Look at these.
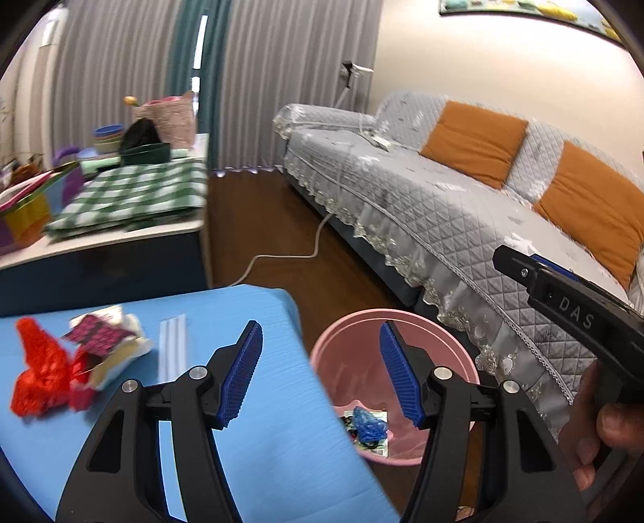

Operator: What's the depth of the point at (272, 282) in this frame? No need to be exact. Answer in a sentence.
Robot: The point at (272, 282) is at a depth of 0.83 m.
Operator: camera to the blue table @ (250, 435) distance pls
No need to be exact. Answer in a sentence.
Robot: Looking through the camera, the blue table @ (250, 435) is about 0.18 m away.
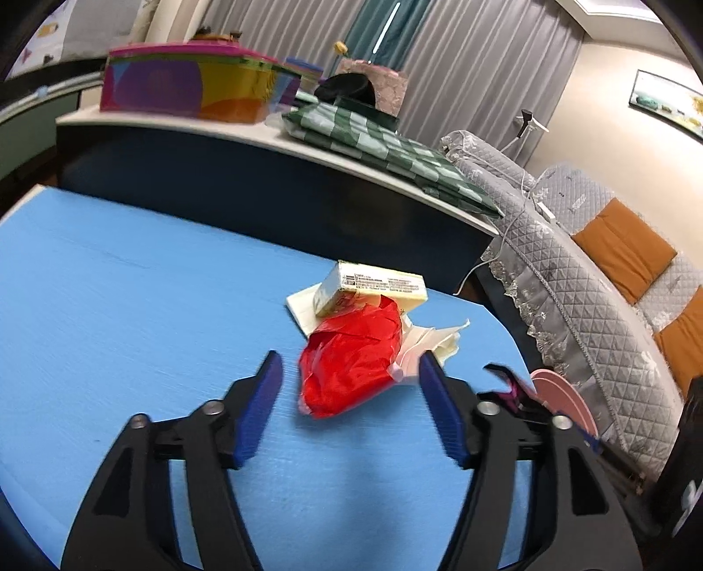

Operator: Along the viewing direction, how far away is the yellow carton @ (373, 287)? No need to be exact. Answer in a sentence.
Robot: The range from the camera to the yellow carton @ (373, 287) is 0.18 m.
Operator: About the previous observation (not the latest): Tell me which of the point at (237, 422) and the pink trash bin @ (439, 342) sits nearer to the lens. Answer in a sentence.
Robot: In the depth comparison of the point at (237, 422) and the pink trash bin @ (439, 342), the closer one is the point at (237, 422).
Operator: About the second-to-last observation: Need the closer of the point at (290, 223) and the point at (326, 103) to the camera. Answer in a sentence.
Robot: Looking at the point at (290, 223) and the point at (326, 103), the camera sits closer to the point at (290, 223).
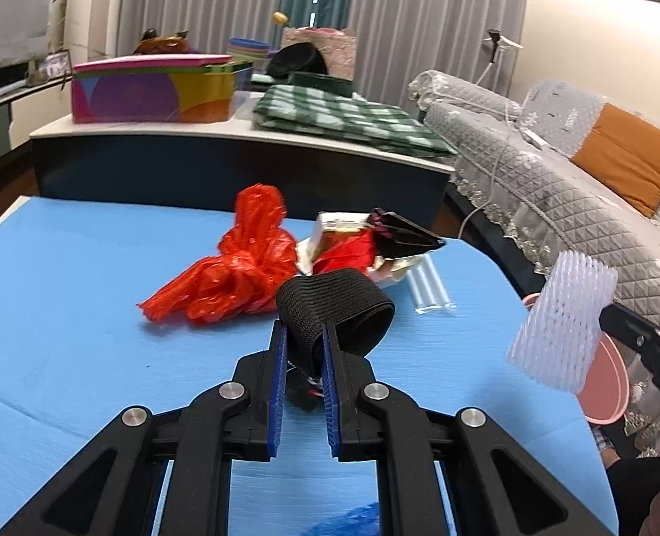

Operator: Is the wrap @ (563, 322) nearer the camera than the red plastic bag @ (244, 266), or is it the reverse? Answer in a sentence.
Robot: When the wrap @ (563, 322) and the red plastic bag @ (244, 266) are compared by distance to the camera, the closer is the wrap.
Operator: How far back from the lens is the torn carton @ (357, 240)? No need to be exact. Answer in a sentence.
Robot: From the viewpoint of this photo, the torn carton @ (357, 240) is 0.27 m away.
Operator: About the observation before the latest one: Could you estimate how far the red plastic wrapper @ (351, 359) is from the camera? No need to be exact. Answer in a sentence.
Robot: The z-distance from the camera to the red plastic wrapper @ (351, 359) is 0.14 m.
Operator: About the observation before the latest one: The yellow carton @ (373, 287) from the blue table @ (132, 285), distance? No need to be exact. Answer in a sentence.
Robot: In the real scene, the yellow carton @ (373, 287) and the blue table @ (132, 285) are separated by 0.19 m, point to point.
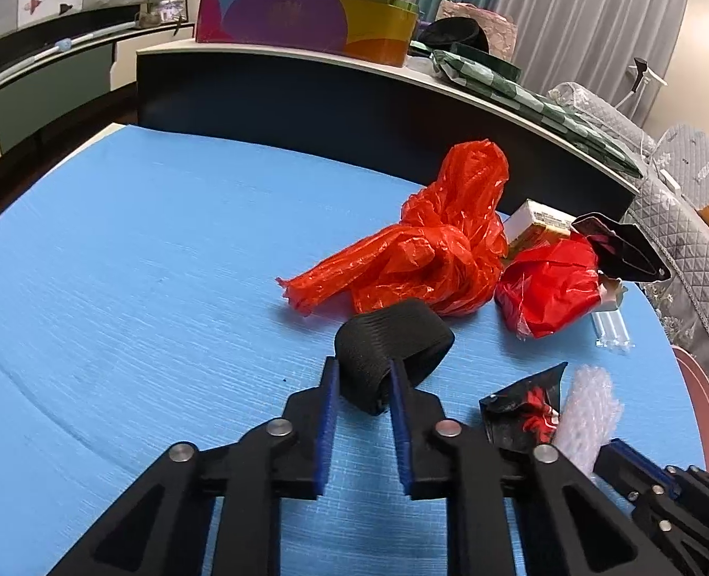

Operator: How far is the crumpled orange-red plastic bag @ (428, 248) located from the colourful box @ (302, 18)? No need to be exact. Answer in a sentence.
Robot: The straight-line distance between the crumpled orange-red plastic bag @ (428, 248) and the colourful box @ (302, 18) is 0.27 m.
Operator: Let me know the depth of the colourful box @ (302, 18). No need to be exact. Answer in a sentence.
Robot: As far as I can tell, the colourful box @ (302, 18) is 0.23 m from the camera.
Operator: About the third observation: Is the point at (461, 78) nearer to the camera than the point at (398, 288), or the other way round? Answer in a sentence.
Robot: Of the point at (398, 288) and the point at (461, 78), nearest the camera position is the point at (398, 288).
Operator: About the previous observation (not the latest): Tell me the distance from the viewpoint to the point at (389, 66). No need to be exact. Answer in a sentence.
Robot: The point at (389, 66) has a depth from the camera of 1.83 m.
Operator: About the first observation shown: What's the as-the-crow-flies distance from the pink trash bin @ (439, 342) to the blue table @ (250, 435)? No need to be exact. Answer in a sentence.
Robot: The segment joining the pink trash bin @ (439, 342) and the blue table @ (250, 435) has a length of 0.32 m.
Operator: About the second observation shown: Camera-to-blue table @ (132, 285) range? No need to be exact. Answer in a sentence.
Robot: The image puts the blue table @ (132, 285) at a depth of 0.16 m.
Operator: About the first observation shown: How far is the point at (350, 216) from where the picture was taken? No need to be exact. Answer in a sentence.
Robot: The point at (350, 216) sits 0.92 m from the camera.
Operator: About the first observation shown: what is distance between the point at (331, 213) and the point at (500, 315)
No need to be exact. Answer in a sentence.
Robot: distance from the point at (331, 213) to the point at (500, 315) is roughly 0.79 m
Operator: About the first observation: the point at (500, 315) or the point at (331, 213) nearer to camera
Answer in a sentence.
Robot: Between the point at (500, 315) and the point at (331, 213), the one closer to the camera is the point at (500, 315).
